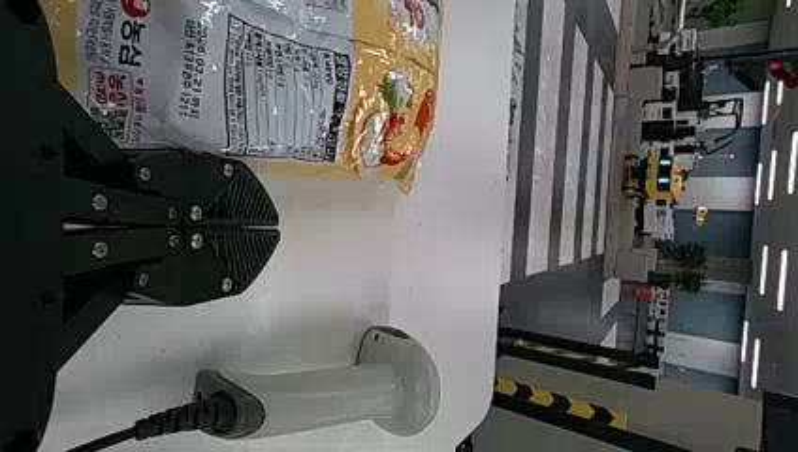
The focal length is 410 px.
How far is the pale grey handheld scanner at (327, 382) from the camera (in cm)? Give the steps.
Physical size: about 14.1 cm
Edge pixels: (196, 384), (437, 381)
Size in the image = sqrt((437 - 196)^2 + (384 - 381)^2) = 241 px
Distance = focal length * physical size / size in the image = 410 * 14.1 / 241 = 24.0 cm
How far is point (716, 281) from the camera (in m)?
10.37
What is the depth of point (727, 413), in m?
2.03
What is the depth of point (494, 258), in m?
0.54
